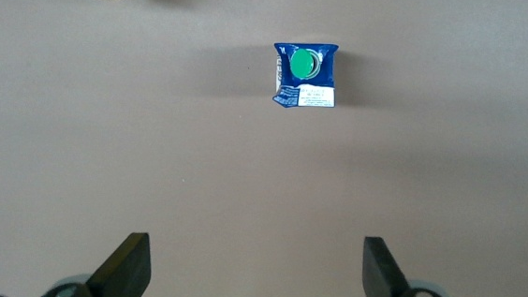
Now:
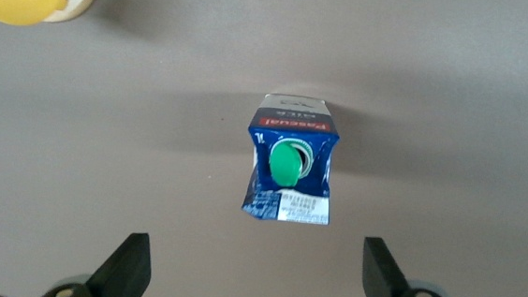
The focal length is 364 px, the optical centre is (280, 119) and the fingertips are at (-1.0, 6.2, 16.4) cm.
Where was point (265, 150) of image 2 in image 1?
[286, 59]
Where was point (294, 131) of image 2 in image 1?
[306, 44]
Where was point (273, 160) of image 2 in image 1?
[293, 62]
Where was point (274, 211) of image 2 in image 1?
[295, 100]
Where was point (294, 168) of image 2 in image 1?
[307, 64]
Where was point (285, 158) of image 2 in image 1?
[301, 59]
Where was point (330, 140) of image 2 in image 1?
[332, 48]
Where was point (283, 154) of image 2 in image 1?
[299, 56]
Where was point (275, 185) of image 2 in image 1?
[295, 82]
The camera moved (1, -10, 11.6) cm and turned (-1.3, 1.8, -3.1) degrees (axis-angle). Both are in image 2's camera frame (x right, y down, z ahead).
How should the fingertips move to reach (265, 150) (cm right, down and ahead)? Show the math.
In image 1: (286, 59)
Lens distortion: small
Corrected for the turn = (286, 59) rotated by (1.3, -1.8, 3.1) degrees = (278, 51)
Parallax in y = 51 - 150 = -99 px
Pixels from centre = 51 - 119 = -68 px
Depth = (focal length × move down - pixels from centre × move ahead) / parallax = (364 × (-10) - (-68) × 11.6) / (-99) = (-3640 - (-788.8)) / (-99) = -2851.2 / (-99) = 28.8 cm
Right of the camera = (x - centre x) × depth / focal length = (265 - 280) × 28.8 / 364 = -1.2 cm
Down from the camera = (y - centre y) × depth / focal length = (150 - 119) × 28.8 / 364 = 2.5 cm
Offset = (right, down, depth) - fingertips = (-1.2, 2.5, 28.8) - (-1.0, 6.2, 16.4) = (-0.2, -3.7, 12.4) cm
Between the fingers? no
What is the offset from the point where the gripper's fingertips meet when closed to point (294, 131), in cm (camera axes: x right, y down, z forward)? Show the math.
In image 1: (306, 44)
Lens distortion: small
Corrected for the turn = (306, 44) rotated by (1.3, -1.8, 3.1) degrees = (299, 37)
Parallax in y = 37 - 131 = -94 px
Pixels from centre = 37 - 119 = -82 px
Depth = (focal length × move down - pixels from centre × move ahead) / parallax = (364 × (-10) - (-82) × 11.6) / (-94) = (-3640 - (-951.2)) / (-94) = -2688.8 / (-94) = 28.6 cm
Right of the camera = (x - centre x) × depth / focal length = (294 - 280) × 28.6 / 364 = 1.1 cm
Down from the camera = (y - centre y) × depth / focal length = (131 - 119) × 28.6 / 364 = 0.9 cm
Offset = (right, down, depth) - fingertips = (1.1, 0.9, 28.6) - (-1.0, 6.2, 16.4) = (2.1, -5.3, 12.2) cm
Between the fingers? no
